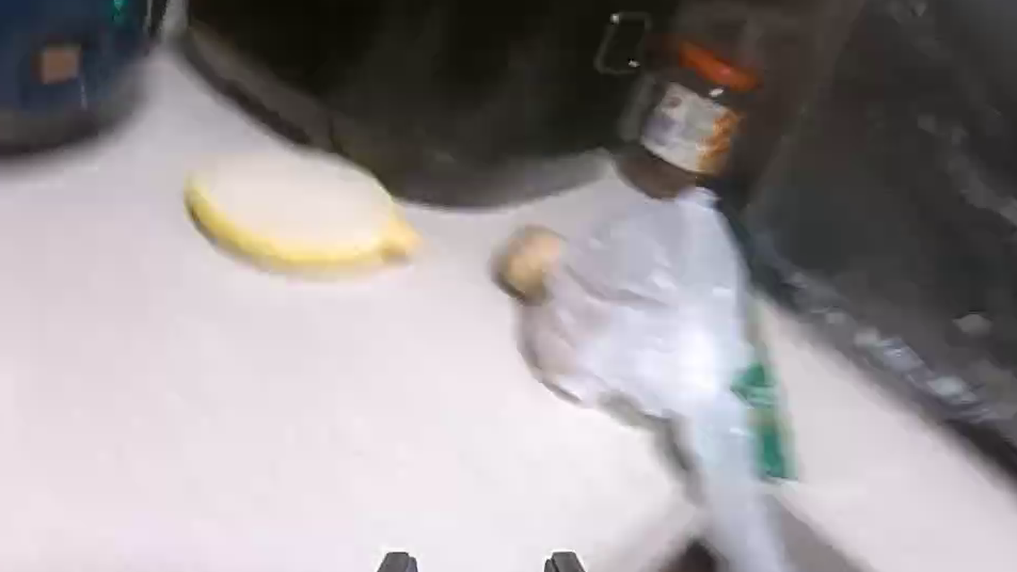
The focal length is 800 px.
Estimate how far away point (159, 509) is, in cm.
24.7
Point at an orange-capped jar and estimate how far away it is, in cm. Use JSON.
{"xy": [687, 124], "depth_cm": 53.4}
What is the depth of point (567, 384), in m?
0.359
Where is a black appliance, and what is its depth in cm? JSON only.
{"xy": [422, 28], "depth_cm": 38.3}
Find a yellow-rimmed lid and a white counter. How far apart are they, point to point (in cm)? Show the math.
Yellow-rimmed lid: pixel (291, 207), depth ≈ 38.7 cm
White counter: pixel (100, 401), depth ≈ 27.3 cm
Offset in the image plane ≈ 10.4 cm
Depth offset = 38.7 - 27.3 = 11.4 cm
Total distance = √(offset in the image plane² + depth offset²) = √(10.4² + 11.4²) = 15.4 cm
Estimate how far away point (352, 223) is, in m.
0.393
